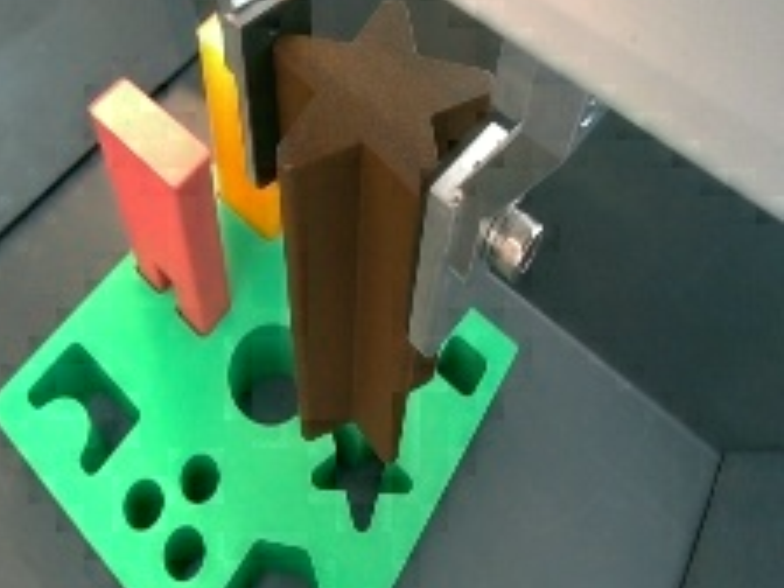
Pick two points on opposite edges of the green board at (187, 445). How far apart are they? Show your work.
Real size ~ 23.6 cm
Edge pixels: (30, 361), (403, 561)
Size in the image = sqrt((403 - 30)**2 + (561 - 361)**2) = 423 px
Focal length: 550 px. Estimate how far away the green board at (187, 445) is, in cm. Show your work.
Depth = focal length * real size / size in the image = 550 * 23.6 / 423 = 30.7 cm
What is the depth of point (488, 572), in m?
0.338
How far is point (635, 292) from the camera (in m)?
0.365
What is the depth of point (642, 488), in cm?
36.3
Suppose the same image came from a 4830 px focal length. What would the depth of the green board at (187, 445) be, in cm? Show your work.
Depth = focal length * real size / size in the image = 4830 * 23.6 / 423 = 269.5 cm
